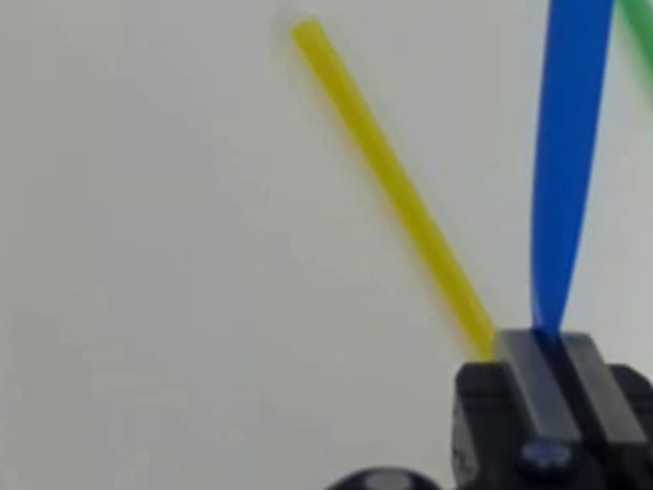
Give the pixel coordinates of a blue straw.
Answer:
(575, 78)

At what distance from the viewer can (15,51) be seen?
296 mm

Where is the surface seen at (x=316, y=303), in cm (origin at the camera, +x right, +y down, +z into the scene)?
(-0.3, 1.7, 32.3)

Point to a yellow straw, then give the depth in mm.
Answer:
[398,183], 327 mm

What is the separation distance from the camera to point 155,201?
0.308m

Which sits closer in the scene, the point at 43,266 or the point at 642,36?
the point at 43,266

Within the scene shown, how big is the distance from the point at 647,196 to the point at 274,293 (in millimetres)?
123

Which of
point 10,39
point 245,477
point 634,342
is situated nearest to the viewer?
point 10,39

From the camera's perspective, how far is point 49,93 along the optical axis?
0.980 ft

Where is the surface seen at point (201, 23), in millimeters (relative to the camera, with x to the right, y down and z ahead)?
(-35, -61, 308)

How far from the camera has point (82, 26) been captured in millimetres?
300

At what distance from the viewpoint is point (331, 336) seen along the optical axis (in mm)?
325

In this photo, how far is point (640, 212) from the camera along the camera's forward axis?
35.1 centimetres

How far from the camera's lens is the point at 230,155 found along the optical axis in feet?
1.028

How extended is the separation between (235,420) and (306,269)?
0.048m

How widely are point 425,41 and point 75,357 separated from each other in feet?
0.443

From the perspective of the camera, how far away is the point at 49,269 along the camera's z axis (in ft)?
0.989

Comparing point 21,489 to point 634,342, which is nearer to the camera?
point 21,489
